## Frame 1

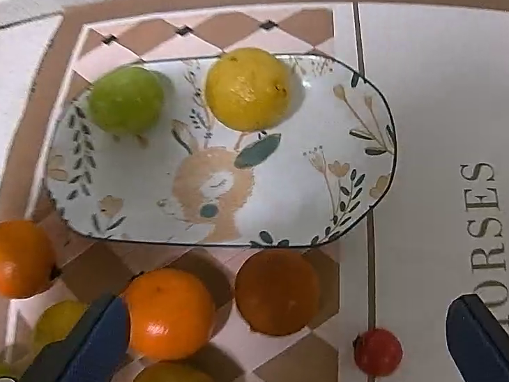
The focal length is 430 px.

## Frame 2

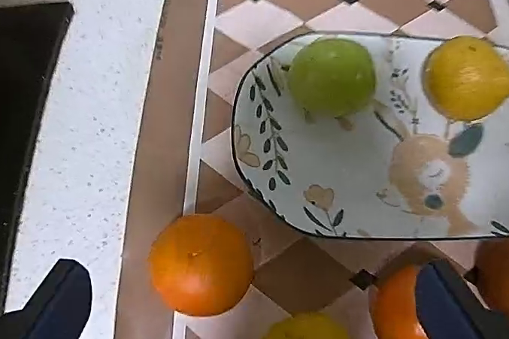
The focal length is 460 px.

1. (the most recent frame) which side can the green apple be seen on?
right
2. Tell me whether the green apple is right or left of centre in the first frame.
left
